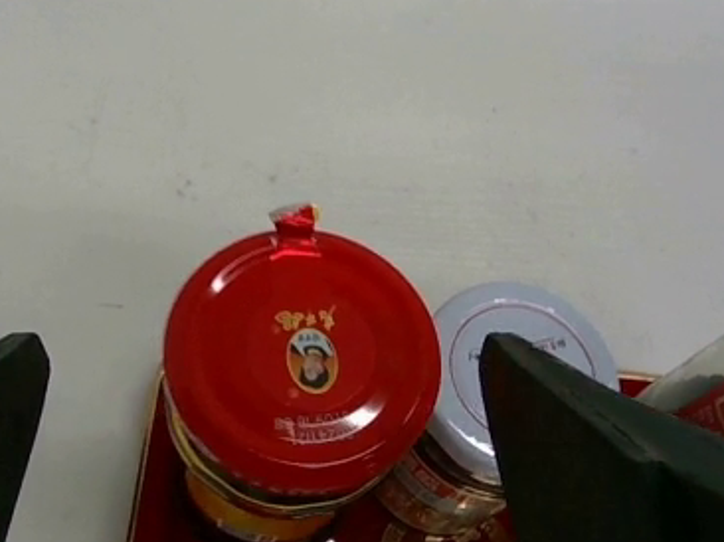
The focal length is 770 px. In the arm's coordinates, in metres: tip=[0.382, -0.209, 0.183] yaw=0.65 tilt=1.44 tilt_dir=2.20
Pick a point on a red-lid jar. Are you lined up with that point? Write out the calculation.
Red-lid jar: at (301, 349)
Going straight down, the gripper lands at: (245, 404)
Gap right in the image ≈ 0.013 m
Gap up in the image ≈ 0.014 m
Image right, in the arm's axes = (cos(yaw), sin(yaw)) = (cos(0.65), sin(0.65)) = (0.796, 0.605)
Image up, in the arm's axes = (-sin(yaw), cos(yaw)) = (-0.605, 0.796)
Move = gap right × image right + gap up × image up = 0.013 × (0.796, 0.605) + 0.014 × (-0.605, 0.796) = (0.002, 0.019) m
New position = tip + move = (0.382, -0.209) + (0.002, 0.019) = (0.384, -0.190) m
Distance to move = √(0.002² + 0.019²) = 0.019 m
Lined up (within 0.02 m)? 0.019 < 0.02, so yes
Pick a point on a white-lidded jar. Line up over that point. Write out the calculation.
White-lidded jar: at (442, 491)
Going straight down, the gripper lands at: (245, 404)
Gap right in the image ≈ 0.071 m
Gap up in the image ≈ 0.004 m
Image right, in the arm's axes = (cos(yaw), sin(yaw)) = (cos(0.65), sin(0.65)) = (0.796, 0.605)
Image up, in the arm's axes = (-sin(yaw), cos(yaw)) = (-0.605, 0.796)
Move = gap right × image right + gap up × image up = 0.071 × (0.796, 0.605) + 0.004 × (-0.605, 0.796) = (0.054, 0.046) m
New position = tip + move = (0.382, -0.209) + (0.054, 0.046) = (0.436, -0.163) m
Distance to move = √(0.054² + 0.046²) = 0.071 m
Lined up before the move (within 0.02 m)? 0.071 ≥ 0.02, so no
